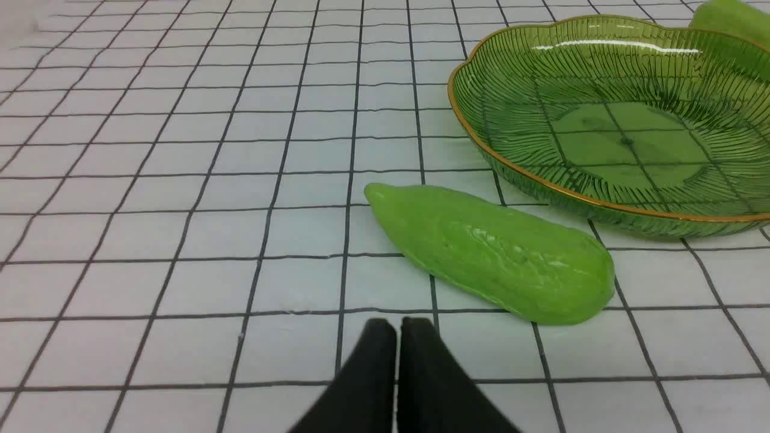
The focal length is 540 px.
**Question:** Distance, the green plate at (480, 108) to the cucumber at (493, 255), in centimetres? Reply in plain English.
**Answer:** Best guess: 17.3 cm.

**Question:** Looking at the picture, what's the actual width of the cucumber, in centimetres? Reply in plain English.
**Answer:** Best guess: 4.6 cm.

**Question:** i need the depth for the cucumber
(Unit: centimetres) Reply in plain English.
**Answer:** 24.9 cm, roughly.

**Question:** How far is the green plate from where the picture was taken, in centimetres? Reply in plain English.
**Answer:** I'd say 39.1 cm.

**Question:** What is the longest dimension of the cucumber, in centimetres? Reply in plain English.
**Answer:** 12.0 cm.

